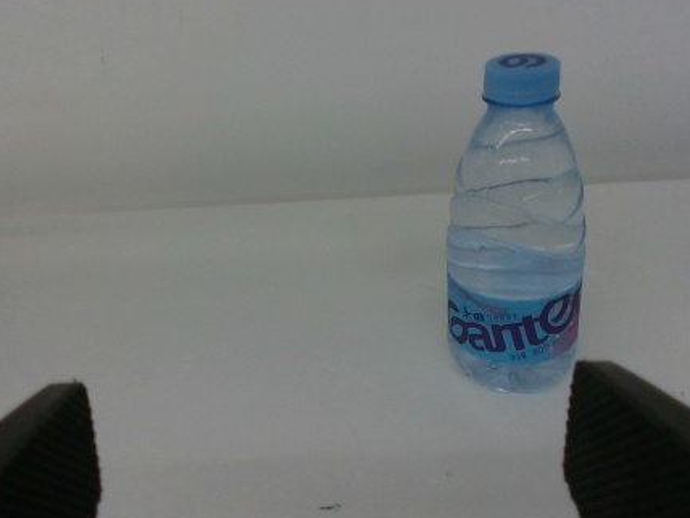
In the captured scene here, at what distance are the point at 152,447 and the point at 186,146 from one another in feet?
1.12

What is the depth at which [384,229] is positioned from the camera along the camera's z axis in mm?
561

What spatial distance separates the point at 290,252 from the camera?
0.54m

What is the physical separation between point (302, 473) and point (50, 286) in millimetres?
260

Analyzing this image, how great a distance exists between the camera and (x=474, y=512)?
325 mm

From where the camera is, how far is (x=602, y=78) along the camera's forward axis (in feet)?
2.05

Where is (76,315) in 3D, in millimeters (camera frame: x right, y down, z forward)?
(-177, 37, 472)

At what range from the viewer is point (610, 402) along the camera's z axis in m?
0.10

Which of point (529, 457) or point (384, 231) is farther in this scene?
point (384, 231)

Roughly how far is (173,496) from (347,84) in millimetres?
392

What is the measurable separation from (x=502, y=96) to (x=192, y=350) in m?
0.23

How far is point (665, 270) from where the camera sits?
1.599ft

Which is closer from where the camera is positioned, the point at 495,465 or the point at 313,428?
the point at 495,465

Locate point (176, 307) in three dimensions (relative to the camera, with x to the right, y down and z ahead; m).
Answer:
(-0.111, 0.032, 0.476)

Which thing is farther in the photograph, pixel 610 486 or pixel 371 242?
pixel 371 242

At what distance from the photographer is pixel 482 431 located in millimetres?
370

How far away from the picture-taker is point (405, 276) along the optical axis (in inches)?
19.66
